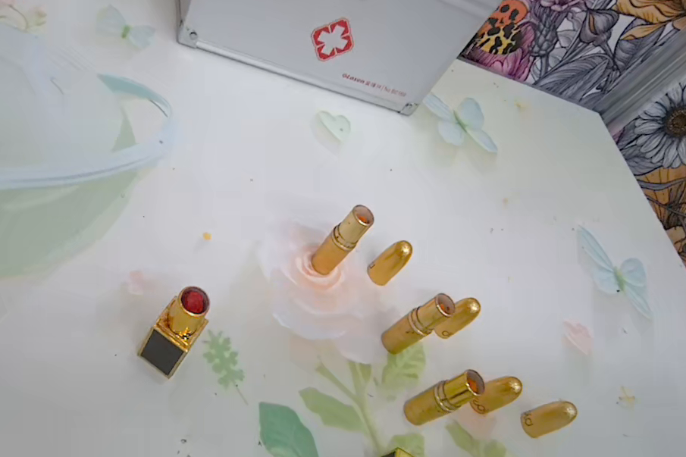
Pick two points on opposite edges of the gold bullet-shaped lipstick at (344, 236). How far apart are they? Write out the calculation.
Actual size ≈ 6.1 cm
Edges: (317, 272), (367, 207)
Size in pixels = √((367 - 317)² + (272 - 207)²) = 82 px
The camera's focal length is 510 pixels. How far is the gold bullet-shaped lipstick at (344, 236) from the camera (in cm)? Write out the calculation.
Distance = focal length · actual size / size in pixels = 510 · 6.1 / 82 = 37.9 cm
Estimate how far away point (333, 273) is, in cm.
39.5
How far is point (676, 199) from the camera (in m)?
0.751
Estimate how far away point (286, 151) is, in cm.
43.8
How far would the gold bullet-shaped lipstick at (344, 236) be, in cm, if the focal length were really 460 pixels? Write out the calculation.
Distance = focal length · actual size / size in pixels = 460 · 6.1 / 82 = 34.2 cm
